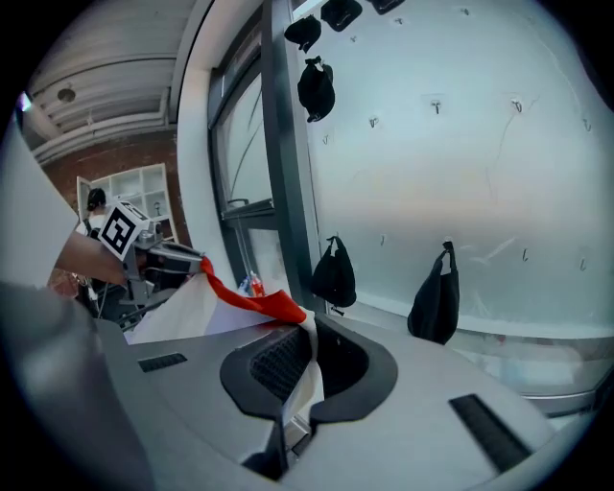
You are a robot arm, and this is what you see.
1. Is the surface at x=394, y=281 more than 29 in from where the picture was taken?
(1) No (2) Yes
(1)
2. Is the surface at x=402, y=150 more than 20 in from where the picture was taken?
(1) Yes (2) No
(2)
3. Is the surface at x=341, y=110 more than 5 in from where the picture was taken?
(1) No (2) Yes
(2)
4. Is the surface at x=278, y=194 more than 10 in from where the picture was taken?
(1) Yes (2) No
(1)
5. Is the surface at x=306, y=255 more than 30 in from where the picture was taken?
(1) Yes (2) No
(2)
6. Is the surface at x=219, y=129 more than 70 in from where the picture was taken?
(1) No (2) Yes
(1)
